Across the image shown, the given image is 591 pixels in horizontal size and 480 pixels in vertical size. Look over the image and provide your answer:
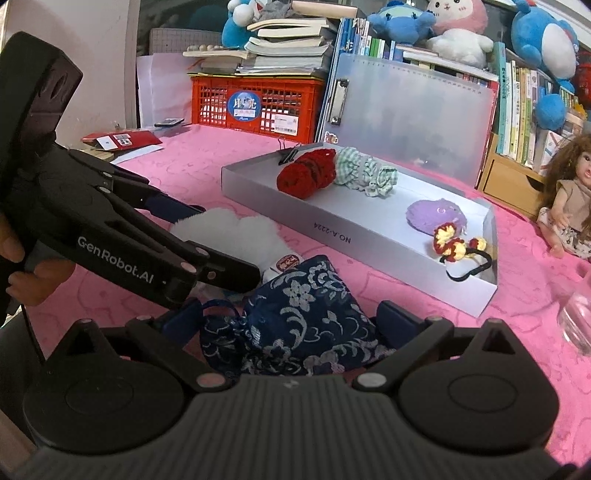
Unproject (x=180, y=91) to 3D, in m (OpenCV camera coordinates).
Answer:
(-0.306, -0.394, 0.641)

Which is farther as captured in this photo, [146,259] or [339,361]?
[339,361]

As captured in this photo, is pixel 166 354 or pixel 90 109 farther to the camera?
pixel 90 109

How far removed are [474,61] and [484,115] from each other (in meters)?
0.124

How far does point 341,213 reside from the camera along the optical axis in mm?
309

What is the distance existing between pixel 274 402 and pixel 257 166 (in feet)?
1.085

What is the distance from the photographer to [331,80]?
1.651 ft

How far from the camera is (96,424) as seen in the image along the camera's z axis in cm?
3.4

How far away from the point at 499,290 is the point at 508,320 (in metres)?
0.045

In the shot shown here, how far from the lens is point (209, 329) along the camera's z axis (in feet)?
0.392

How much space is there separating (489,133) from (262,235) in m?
0.479

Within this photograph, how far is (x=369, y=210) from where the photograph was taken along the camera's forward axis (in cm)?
32.2

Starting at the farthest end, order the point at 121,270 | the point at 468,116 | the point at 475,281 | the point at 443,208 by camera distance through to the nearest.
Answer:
1. the point at 468,116
2. the point at 443,208
3. the point at 475,281
4. the point at 121,270

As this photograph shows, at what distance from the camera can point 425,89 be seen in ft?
1.412

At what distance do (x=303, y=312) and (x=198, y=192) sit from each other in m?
0.239

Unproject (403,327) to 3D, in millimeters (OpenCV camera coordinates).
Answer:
(47, 40, 106)

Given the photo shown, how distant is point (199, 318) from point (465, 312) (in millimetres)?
200

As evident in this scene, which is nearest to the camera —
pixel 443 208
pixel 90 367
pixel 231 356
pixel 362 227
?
pixel 90 367

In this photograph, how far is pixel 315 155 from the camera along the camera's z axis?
0.330 m

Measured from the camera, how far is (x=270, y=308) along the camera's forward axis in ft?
0.460

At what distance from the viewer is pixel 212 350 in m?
0.115

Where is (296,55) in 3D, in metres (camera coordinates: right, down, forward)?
(0.010, -0.379, 0.493)

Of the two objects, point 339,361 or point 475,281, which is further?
point 475,281
